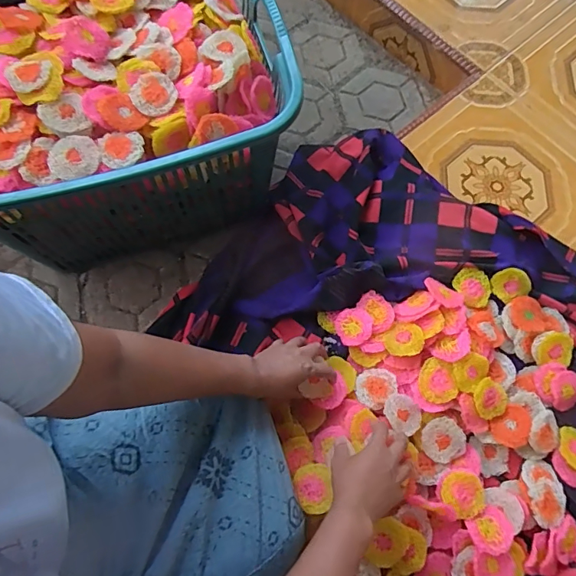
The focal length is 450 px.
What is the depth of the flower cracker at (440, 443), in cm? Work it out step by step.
Edges: (443, 416), (443, 464)
Physical span ≈ 7.3 cm
Span in the image = 464 - 416 = 48 px
Distance from the camera = focal length · physical span / span in the image = 450 · 7.3 / 48 = 68.4 cm
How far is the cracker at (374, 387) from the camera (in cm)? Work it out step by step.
Edges: (376, 368), (376, 411)
Physical span ≈ 6.8 cm
Span in the image = 411 - 368 = 43 px
Distance from the camera = focal length · physical span / span in the image = 450 · 6.8 / 43 = 71.2 cm
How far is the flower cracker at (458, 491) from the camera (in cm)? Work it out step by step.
Edges: (461, 468), (461, 519)
Physical span ≈ 7.5 cm
Span in the image = 519 - 468 = 51 px
Distance from the camera = focal length · physical span / span in the image = 450 · 7.5 / 51 = 66.2 cm
